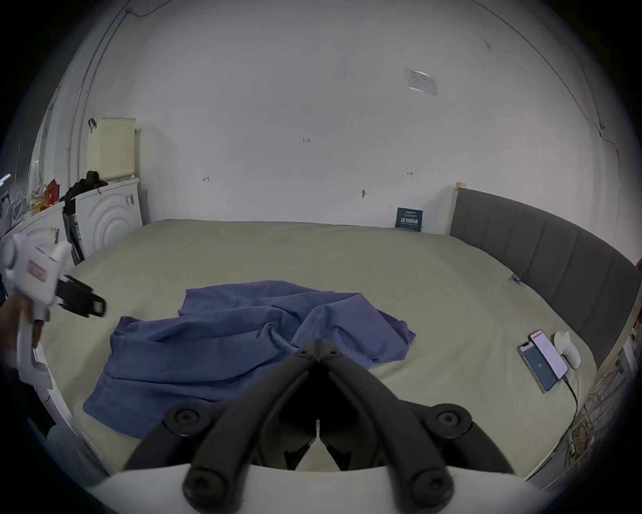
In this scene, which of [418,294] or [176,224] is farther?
[176,224]

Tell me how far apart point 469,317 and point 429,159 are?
98.1 cm

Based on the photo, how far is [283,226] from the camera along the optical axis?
965 millimetres

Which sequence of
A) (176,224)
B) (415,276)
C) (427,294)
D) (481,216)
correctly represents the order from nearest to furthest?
(427,294), (415,276), (481,216), (176,224)

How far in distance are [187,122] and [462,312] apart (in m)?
1.640

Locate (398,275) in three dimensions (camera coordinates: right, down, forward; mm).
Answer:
(221, 53, 517)

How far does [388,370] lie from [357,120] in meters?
1.116

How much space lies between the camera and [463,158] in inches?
35.22

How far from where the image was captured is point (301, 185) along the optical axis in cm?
102.1

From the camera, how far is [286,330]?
27.5cm

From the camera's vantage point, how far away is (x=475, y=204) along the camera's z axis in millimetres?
754

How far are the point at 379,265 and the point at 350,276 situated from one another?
0.125 m

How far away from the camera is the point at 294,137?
0.907m

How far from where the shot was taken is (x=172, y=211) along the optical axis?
1.075 meters

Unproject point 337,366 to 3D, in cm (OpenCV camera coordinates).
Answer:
(0.7, 5.0, 7.8)

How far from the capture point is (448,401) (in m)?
0.183

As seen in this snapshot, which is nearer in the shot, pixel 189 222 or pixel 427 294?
pixel 427 294

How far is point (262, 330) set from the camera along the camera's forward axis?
25.6cm

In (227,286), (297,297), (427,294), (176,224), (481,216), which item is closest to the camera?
(297,297)

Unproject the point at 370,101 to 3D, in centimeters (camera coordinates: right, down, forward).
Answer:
(27.9, -87.1, 80.6)

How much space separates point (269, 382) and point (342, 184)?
106.5 centimetres

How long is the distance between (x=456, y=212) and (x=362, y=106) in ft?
2.681

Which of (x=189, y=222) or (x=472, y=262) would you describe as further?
(x=189, y=222)
